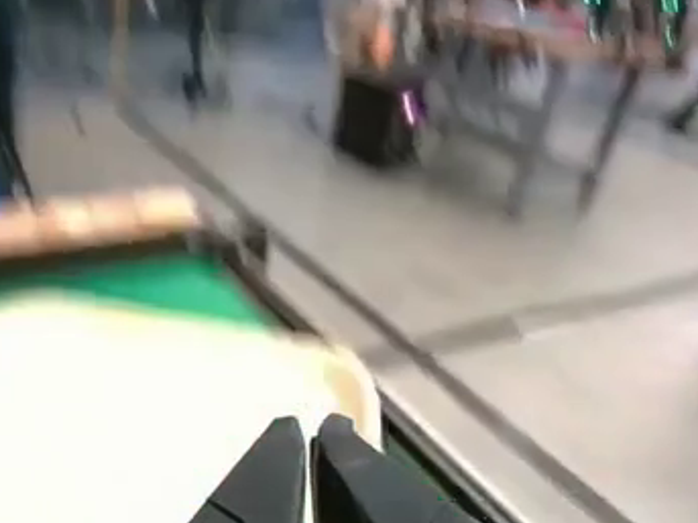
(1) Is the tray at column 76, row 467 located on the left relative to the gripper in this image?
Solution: Yes
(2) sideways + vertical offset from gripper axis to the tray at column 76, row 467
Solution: 133 millimeters left / 185 millimeters down
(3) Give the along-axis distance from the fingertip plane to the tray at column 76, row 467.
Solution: 298 millimeters
